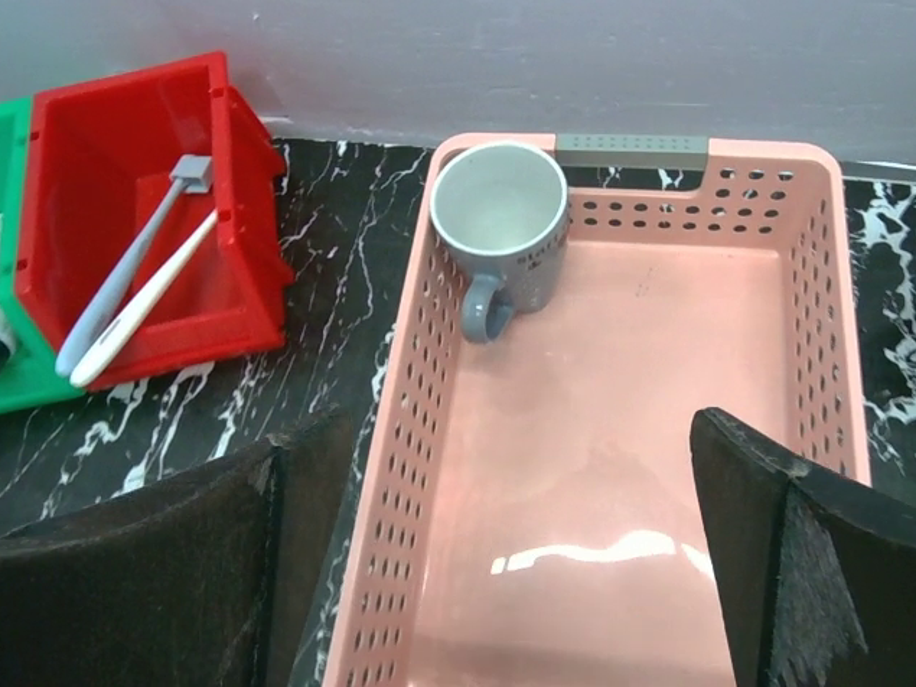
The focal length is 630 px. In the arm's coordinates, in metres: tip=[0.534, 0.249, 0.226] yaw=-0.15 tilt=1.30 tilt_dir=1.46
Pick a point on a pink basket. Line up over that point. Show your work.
Pink basket: at (530, 579)
Spot straight below the gripper: (577, 535)
Gap right in the image ≈ -0.025 m
Gap up in the image ≈ -0.022 m
Image right, in the arm's axes = (cos(yaw), sin(yaw)) = (cos(-0.15), sin(-0.15)) = (0.989, -0.149)
Image up, in the arm's axes = (-sin(yaw), cos(yaw)) = (0.149, 0.989)
Move = gap right · image right + gap up · image up = -0.025 · (0.989, -0.149) + (-0.022) · (0.149, 0.989) = (-0.028, -0.018) m
Goal = tip + move = (0.534, 0.249) + (-0.028, -0.018) = (0.506, 0.231) m
Length of the move = √((-0.028)² + (-0.018)²) = 0.033 m
Lined up to begin with (within 0.02 m)? 0.033 ≥ 0.02, so no
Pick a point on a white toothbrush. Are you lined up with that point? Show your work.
White toothbrush: at (106, 348)
Spot straight below the gripper: (577, 535)
Gap right in the image ≈ -0.249 m
Gap up in the image ≈ 0.094 m
Image right, in the arm's axes = (cos(yaw), sin(yaw)) = (cos(-0.15), sin(-0.15)) = (0.989, -0.149)
Image up, in the arm's axes = (-sin(yaw), cos(yaw)) = (0.149, 0.989)
Move = gap right · image right + gap up · image up = -0.249 · (0.989, -0.149) + 0.094 · (0.149, 0.989) = (-0.232, 0.130) m
Goal = tip + move = (0.534, 0.249) + (-0.232, 0.130) = (0.302, 0.379) m
Length of the move = √((-0.232)² + 0.130²) = 0.266 m
Lined up (within 0.02 m)? 0.266 ≥ 0.02, so no
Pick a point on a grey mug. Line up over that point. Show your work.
Grey mug: at (501, 199)
Spot straight below the gripper: (577, 535)
Gap right in the image ≈ -0.030 m
Gap up in the image ≈ 0.155 m
Image right, in the arm's axes = (cos(yaw), sin(yaw)) = (cos(-0.15), sin(-0.15)) = (0.989, -0.149)
Image up, in the arm's axes = (-sin(yaw), cos(yaw)) = (0.149, 0.989)
Move = gap right · image right + gap up · image up = -0.030 · (0.989, -0.149) + 0.155 · (0.149, 0.989) = (-0.007, 0.158) m
Goal = tip + move = (0.534, 0.249) + (-0.007, 0.158) = (0.527, 0.407) m
Length of the move = √((-0.007)² + 0.158²) = 0.158 m
Lined up to begin with (within 0.02 m)? 0.158 ≥ 0.02, so no
